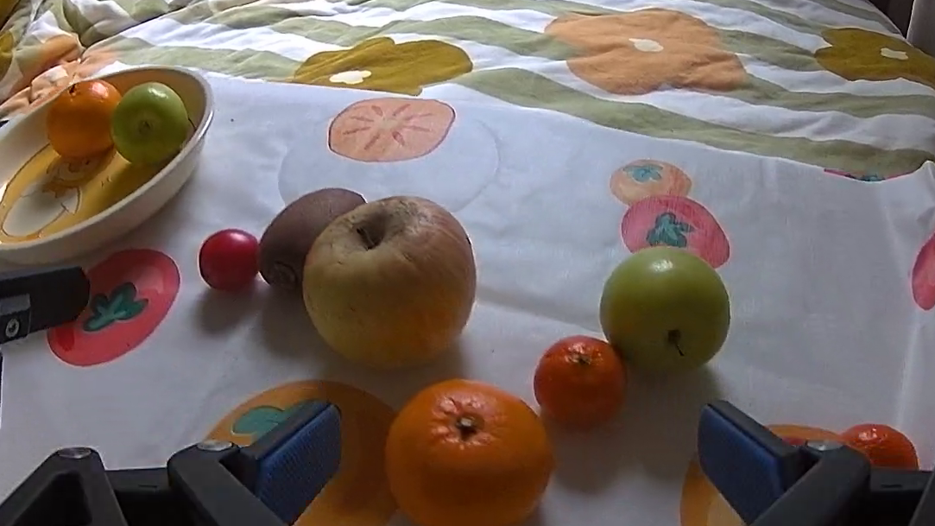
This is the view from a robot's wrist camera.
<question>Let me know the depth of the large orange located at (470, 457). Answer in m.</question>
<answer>0.201 meters</answer>
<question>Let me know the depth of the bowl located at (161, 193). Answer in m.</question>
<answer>0.324 meters</answer>
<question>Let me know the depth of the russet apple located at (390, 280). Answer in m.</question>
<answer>0.238 meters</answer>
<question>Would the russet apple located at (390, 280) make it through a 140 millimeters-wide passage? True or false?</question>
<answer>true</answer>
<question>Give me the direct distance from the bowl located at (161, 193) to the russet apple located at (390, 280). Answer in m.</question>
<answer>0.181 meters</answer>
